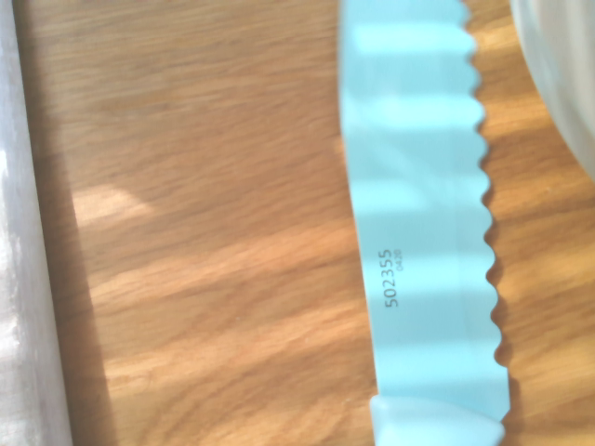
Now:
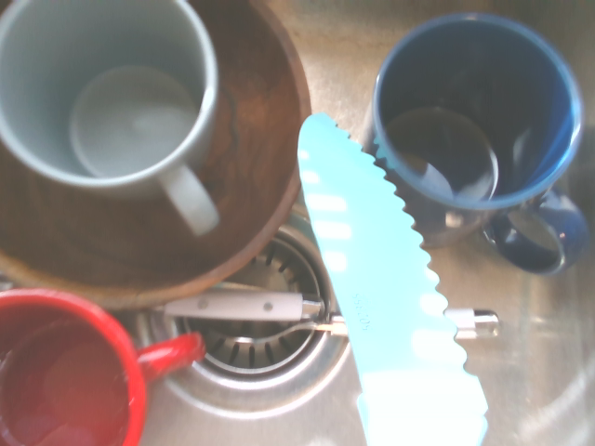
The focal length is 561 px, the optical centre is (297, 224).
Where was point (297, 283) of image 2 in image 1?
out of view
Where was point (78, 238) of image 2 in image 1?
out of view
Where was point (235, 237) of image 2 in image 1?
out of view
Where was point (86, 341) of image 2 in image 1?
out of view
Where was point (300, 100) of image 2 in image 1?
out of view
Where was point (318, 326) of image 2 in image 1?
out of view
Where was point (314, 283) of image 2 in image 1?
out of view
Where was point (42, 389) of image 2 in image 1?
out of view
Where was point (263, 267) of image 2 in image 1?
out of view
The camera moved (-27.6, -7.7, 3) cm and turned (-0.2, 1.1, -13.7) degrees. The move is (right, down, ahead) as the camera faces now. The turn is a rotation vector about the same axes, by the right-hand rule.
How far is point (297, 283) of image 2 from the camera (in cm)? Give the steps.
Match in image 1: out of view, so can't triangulate
Estimated depth ~ 32.5 cm
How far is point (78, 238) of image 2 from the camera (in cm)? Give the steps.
Match in image 1: out of view, so can't triangulate
Estimated depth ~ 28.6 cm
